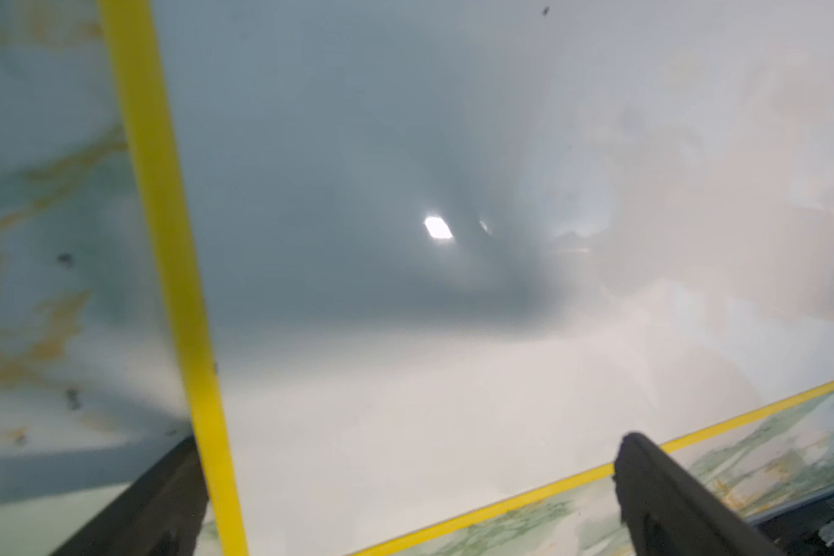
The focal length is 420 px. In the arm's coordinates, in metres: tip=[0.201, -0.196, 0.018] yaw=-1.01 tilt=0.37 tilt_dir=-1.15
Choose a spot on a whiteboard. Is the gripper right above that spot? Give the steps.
Whiteboard: at (579, 127)
Spot straight below the gripper: (387, 419)
Gap right in the picture ~ 0.040 m
Gap up in the picture ~ 0.065 m
Picture right, in the arm's axes = (cos(yaw), sin(yaw)) = (cos(-1.01), sin(-1.01)) = (0.532, -0.847)
Picture up, in the arm's axes = (-sin(yaw), cos(yaw)) = (0.847, 0.532)
Move = gap right * picture right + gap up * picture up = 0.040 * (0.532, -0.847) + 0.065 * (0.847, 0.532) = (0.076, 0.001) m
New position = tip + move = (0.201, -0.196) + (0.076, 0.001) = (0.277, -0.195) m
Distance to move = sqrt(0.076**2 + 0.001**2) = 0.076 m
Lined up (within 0.02 m)? 0.076 >= 0.02, so no
